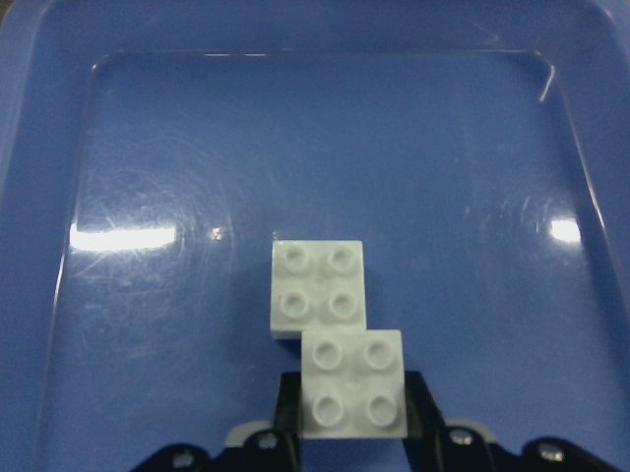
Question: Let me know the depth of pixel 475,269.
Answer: 7.1 inches.

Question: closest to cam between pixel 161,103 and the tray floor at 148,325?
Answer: The tray floor at 148,325.

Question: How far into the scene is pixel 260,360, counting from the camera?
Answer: 6.5 inches.

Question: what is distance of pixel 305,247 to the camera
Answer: 6.2 inches.

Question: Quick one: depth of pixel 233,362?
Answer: 6.5 inches.

